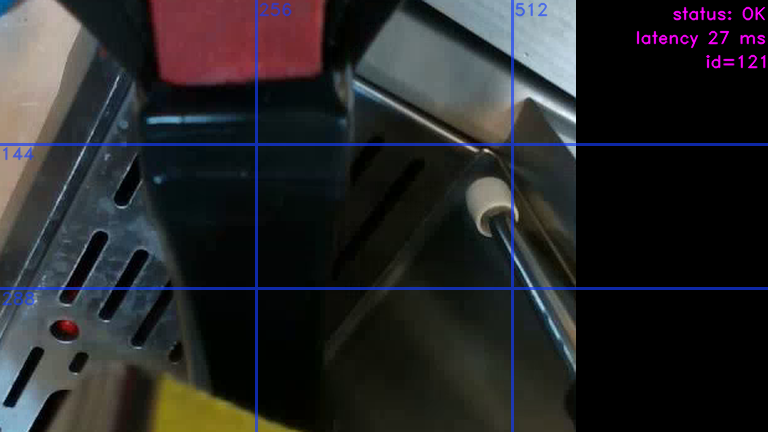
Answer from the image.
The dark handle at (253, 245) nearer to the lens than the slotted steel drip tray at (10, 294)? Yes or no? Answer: yes
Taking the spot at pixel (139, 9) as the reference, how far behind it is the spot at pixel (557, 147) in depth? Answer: ~5.2 in
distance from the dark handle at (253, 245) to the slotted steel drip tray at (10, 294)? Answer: ~7.6 in
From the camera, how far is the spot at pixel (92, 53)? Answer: ~9.2 in
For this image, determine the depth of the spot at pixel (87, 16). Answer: ~3.5 in
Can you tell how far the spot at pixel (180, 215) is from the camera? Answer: ~4.2 in
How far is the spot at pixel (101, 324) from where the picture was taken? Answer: ~11.2 in
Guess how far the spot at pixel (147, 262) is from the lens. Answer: ~10.6 in
